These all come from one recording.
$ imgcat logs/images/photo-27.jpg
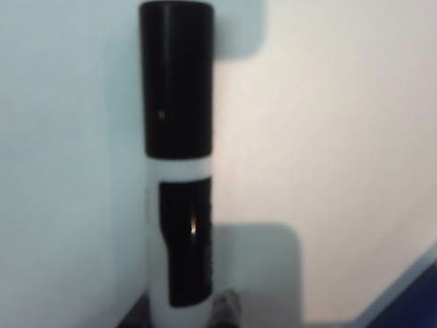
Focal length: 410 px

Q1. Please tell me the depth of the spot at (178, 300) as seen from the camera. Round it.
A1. About 3 inches

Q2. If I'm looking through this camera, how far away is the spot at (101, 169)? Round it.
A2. About 4 inches

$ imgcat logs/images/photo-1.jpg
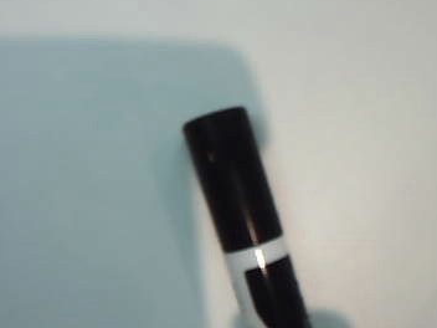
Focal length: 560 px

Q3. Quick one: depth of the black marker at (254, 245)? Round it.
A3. About 5 inches

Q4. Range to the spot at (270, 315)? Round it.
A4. About 5 inches

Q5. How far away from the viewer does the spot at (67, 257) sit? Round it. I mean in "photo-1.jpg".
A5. About 5 inches

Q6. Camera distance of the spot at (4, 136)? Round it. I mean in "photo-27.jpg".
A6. About 4 inches

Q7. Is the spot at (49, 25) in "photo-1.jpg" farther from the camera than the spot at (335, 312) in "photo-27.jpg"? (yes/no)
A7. Yes

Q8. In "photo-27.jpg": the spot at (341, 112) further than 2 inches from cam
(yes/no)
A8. Yes

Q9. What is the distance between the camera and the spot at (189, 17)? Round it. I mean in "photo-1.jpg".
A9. About 6 inches

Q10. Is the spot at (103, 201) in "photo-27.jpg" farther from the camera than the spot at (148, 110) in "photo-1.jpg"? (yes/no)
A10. No

